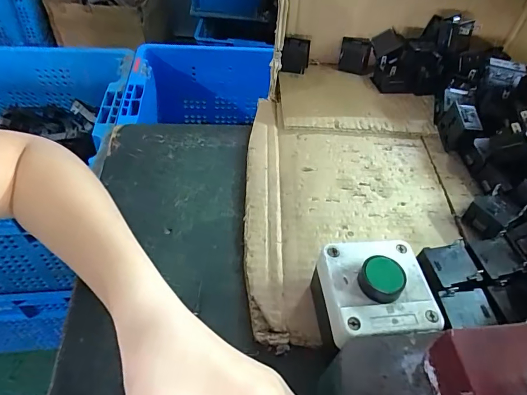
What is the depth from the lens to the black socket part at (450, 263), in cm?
30.6
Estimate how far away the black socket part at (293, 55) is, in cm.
51.0
